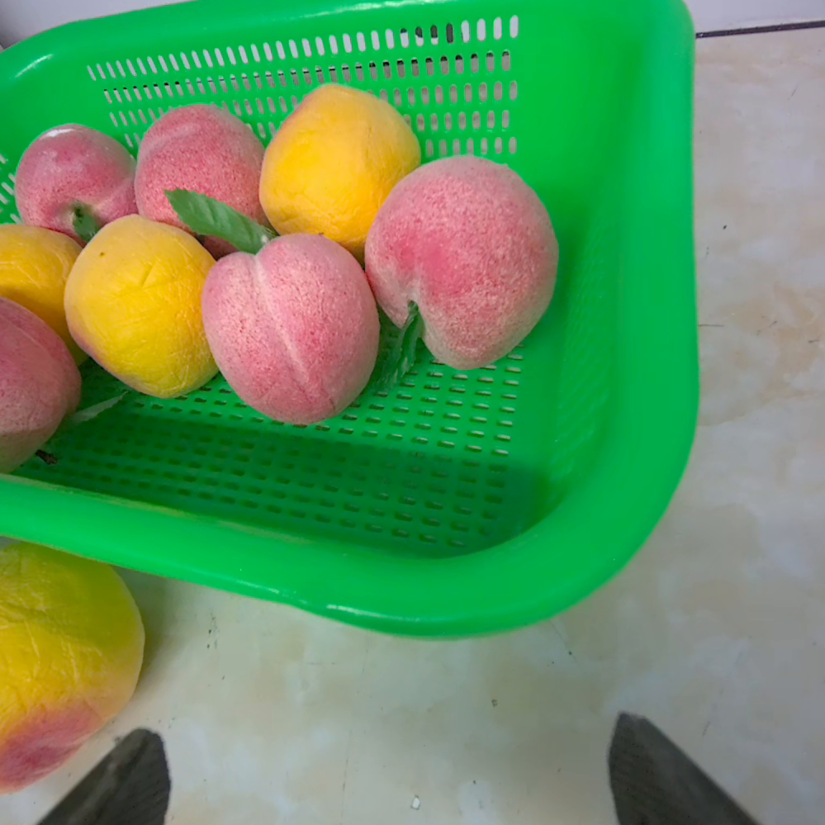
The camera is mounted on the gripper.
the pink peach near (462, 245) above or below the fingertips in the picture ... Above.
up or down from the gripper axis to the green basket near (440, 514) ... Down.
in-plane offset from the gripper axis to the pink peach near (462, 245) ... 2.6 cm right, 5.7 cm up.
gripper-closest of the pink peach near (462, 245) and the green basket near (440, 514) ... The green basket.
